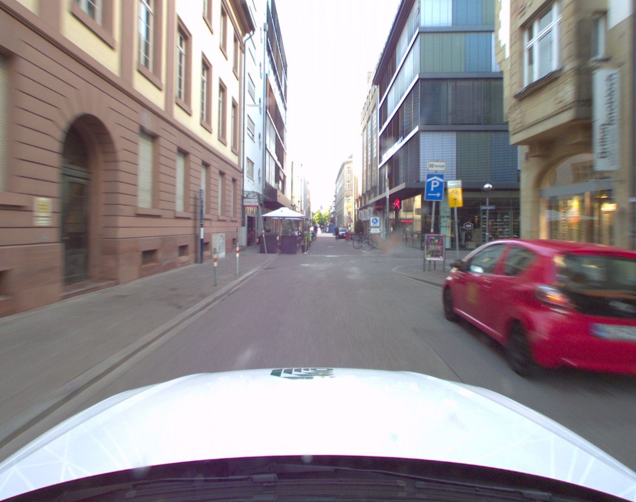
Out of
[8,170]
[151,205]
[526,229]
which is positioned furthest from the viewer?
[526,229]

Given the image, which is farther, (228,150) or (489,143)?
(489,143)

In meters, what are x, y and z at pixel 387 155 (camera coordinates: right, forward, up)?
(6.46, 36.13, 9.01)

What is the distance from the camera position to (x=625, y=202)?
28.0 ft

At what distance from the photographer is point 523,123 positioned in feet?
35.9

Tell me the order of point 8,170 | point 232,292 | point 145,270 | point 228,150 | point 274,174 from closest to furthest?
point 8,170 < point 232,292 < point 145,270 < point 228,150 < point 274,174

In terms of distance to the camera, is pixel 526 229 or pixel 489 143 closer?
pixel 526 229

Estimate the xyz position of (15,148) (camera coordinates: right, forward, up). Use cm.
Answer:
(-481, 569, 161)

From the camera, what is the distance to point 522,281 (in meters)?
4.37

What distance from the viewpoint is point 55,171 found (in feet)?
21.4

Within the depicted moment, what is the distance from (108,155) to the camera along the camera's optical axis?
8438mm

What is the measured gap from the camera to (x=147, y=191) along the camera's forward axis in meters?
10.7

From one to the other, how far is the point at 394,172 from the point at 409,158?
5.39 metres

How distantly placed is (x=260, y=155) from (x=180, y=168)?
17.2 meters

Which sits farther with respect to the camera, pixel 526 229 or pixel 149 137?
pixel 526 229

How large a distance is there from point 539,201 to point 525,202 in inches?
18.6

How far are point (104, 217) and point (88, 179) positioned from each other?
947 millimetres

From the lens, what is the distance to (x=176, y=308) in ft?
22.9

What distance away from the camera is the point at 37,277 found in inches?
243

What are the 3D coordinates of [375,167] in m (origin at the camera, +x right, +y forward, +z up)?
(6.76, 45.32, 9.98)

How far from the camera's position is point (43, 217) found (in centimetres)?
632

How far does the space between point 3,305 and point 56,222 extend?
1.71 meters

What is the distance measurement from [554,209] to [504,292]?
8.67 meters
